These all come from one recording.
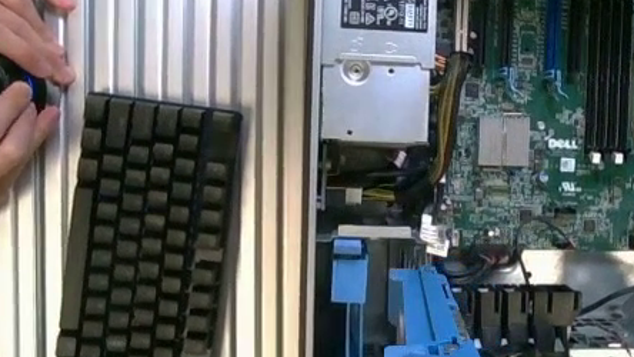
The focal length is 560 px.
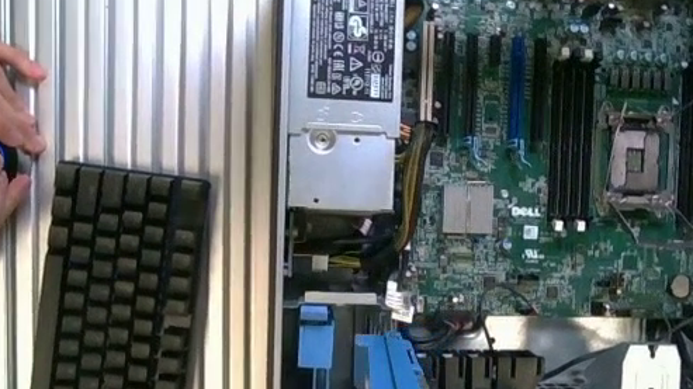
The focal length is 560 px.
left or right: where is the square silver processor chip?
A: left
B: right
B
